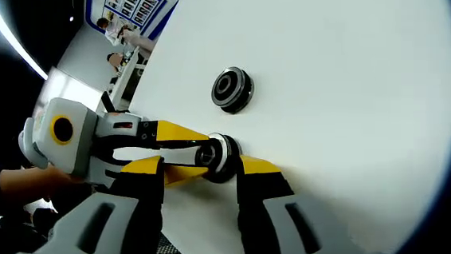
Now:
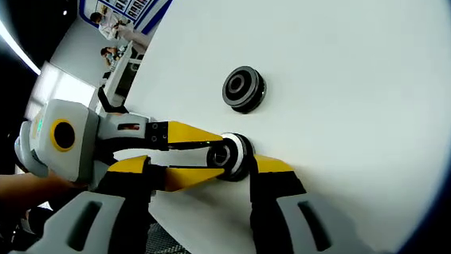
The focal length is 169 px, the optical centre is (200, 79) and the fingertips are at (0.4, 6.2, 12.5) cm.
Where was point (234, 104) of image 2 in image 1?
[221, 104]
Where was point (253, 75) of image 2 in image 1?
[240, 75]
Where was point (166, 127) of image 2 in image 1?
[155, 126]
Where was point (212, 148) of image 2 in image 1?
[200, 147]
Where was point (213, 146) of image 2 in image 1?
[202, 146]
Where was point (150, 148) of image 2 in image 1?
[144, 146]
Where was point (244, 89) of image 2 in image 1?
[230, 89]
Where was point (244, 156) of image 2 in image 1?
[228, 156]
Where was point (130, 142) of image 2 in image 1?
[124, 140]
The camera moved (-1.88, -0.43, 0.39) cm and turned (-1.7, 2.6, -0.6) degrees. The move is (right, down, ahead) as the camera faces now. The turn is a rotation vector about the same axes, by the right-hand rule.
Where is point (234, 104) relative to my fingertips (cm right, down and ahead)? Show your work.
Match in image 1: (221, 104)
Lens distortion: small
Without the rotation = (221, 104) rotated by (1.7, -2.6, 0.6) degrees = (213, 99)
Shift in x = 213 − 234 = -21 px
Pixels from centre = 213 − 200 = 13 px
Depth = (focal length × move right − pixels from centre × move ahead) / shift = (169 × (-1.88) − 13 × 0.39) / (-21) = (-317.72 − 5.07) / (-21) = -322.79 / (-21) = 15.4 cm
Right of the camera = (x − centre x) × depth / focal length = (234 − 200) × 15.4 / 169 = 3.1 cm
Down from the camera = (y − centre y) × depth / focal length = (104 − 79) × 15.4 / 169 = 2.3 cm
Offset = (right, down, depth) − fingertips = (3.1, 2.3, 15.4) − (0.4, 6.2, 12.5) = (2.7, -3.9, 2.9) cm
If I closed now, would that point be between the fingertips? no
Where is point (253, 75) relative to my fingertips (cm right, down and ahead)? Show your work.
Match in image 1: (240, 75)
Lens distortion: too large to triangulate
Depth by eye ≈ 14.5 cm
Right of the camera ≈ 4.7 cm
Down from the camera ≈ -0.3 cm
Offset = (right, down, depth) − fingertips = (4.7, -0.3, 14.5) − (0.4, 6.2, 12.5) = (4.3, -6.5, 2.0) cm
If I closed now, would that point be between the fingertips? no
